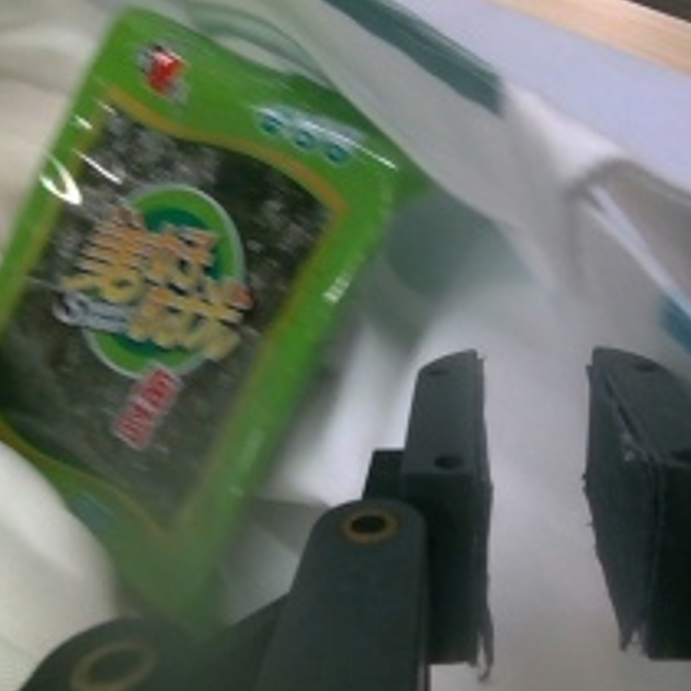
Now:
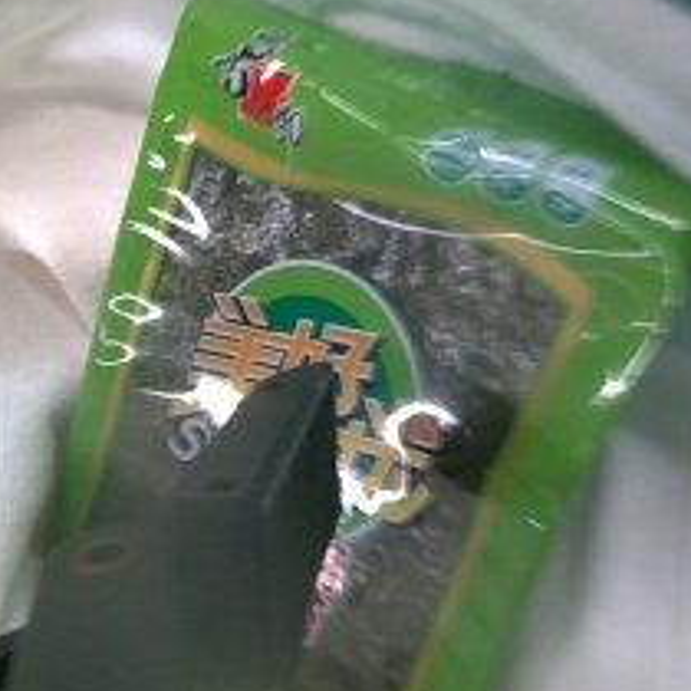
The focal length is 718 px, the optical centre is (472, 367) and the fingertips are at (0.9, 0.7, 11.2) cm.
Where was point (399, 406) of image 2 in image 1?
[226, 282]
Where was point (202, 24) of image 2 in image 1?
[130, 27]
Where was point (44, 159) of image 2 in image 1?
out of view
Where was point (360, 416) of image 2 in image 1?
[199, 289]
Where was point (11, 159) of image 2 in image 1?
out of view
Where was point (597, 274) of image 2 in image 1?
[351, 199]
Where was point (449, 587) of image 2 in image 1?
[240, 401]
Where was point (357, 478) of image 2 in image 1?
[190, 331]
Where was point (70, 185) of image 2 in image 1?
[3, 133]
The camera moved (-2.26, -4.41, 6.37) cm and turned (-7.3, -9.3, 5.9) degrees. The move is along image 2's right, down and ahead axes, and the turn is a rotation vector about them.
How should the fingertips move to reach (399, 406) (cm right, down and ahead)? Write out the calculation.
Same point in image 1: (226, 282)
Lens distortion: small
Corrected for the turn = (226, 282) rotated by (7.3, 9.3, -5.9) degrees = (335, 212)
Disparity in y = 212 − 406 = -194 px
Pixels from centre = 212 − 367 = -155 px
Depth = (focal length × move down − pixels from centre × move ahead) ÷ disparity = (718 × (-4.41) − (-155) × 6.37) ÷ (-194) = (-3166.38 − (-987.35)) ÷ (-194) = -2179.03 ÷ (-194) = 11.2 cm
Right of the camera = (x − centre x) × depth ÷ focal length = (399 − 472) × 11.2 ÷ 718 = -1.1 cm
Down from the camera = (y − centre y) × depth ÷ focal length = (406 − 367) × 11.2 ÷ 718 = 0.6 cm
From the fingertips = (right, down, depth) − fingertips = (-1.1, 0.6, 11.2) − (0.9, 0.7, 11.2) = (-2.0, -0.1, 0.0) cm
Between the fingers? maybe
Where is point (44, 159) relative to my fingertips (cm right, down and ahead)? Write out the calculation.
Same point in image 1: out of view, so can't triangulate
Depth ≈ 16.4 cm
Right of the camera = (x − centre x) × depth ÷ focal length = (44 − 472) × 16.4 ÷ 718 = -9.8 cm
Down from the camera = (y − centre y) × depth ÷ focal length = (159 − 367) × 16.4 ÷ 718 = -4.8 cm
From the fingertips = (right, down, depth) − fingertips = (-9.8, -4.8, 16.4) − (0.9, 0.7, 11.2) = (-10.7, -5.5, 5.2) cm
Between the fingers? no
